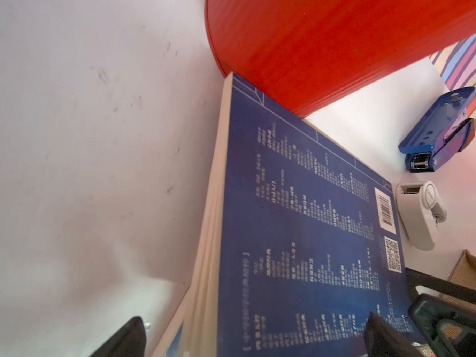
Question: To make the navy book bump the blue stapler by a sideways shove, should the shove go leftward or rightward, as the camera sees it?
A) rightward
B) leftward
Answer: A) rightward

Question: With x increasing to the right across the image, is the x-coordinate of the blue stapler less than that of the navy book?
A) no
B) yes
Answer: A) no

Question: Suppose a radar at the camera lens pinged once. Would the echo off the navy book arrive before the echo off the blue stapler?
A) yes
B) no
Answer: A) yes

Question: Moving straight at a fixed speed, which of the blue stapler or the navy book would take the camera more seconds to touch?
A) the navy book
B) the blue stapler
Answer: B) the blue stapler

